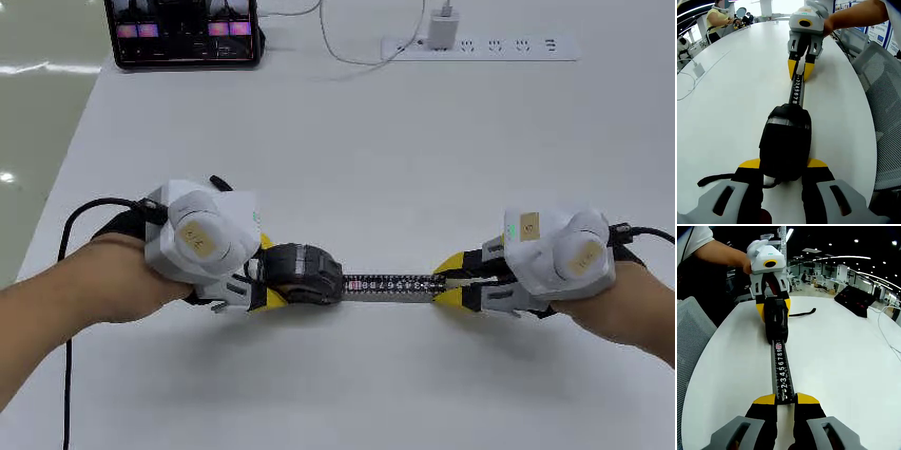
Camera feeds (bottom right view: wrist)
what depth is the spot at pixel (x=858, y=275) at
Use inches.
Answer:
135.8 in
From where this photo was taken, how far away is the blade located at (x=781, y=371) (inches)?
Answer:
5.5 in
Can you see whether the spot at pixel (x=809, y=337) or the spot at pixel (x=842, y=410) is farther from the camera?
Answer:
the spot at pixel (x=809, y=337)
